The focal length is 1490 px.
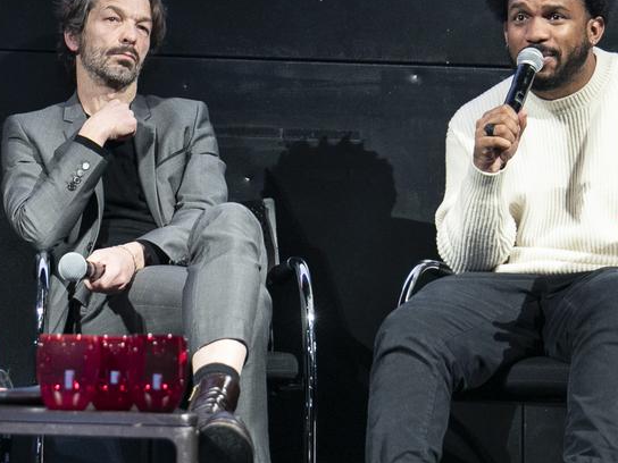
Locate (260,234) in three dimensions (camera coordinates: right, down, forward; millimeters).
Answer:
(-90, 5, 2786)

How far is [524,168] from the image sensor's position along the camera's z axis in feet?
10.00

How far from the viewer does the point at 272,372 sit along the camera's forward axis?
9.24ft

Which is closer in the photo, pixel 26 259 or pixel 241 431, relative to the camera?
pixel 241 431

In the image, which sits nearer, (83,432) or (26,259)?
(83,432)

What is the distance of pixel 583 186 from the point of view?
118 inches

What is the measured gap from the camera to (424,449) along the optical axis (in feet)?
8.17

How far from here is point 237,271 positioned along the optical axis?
2604mm

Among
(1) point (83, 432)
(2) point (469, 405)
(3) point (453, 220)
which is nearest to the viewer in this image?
(1) point (83, 432)

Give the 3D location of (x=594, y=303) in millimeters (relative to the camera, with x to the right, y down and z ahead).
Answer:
(483, 121, 2630)

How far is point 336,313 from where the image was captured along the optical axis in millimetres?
3473

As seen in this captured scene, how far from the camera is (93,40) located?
3178 mm

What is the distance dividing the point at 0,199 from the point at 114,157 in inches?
14.2

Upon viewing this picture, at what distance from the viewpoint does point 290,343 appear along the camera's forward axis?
3424 mm

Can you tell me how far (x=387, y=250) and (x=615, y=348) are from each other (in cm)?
103

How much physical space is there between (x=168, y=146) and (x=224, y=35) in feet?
1.32

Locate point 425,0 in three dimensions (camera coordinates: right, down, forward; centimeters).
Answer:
(27, -54, 351)

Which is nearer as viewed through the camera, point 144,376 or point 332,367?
point 144,376

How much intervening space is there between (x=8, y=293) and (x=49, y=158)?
413mm

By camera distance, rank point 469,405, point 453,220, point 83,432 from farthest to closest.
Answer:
1. point 469,405
2. point 453,220
3. point 83,432

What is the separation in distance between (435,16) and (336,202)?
49 centimetres

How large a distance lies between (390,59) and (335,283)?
535mm

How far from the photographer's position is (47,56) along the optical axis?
3390 millimetres
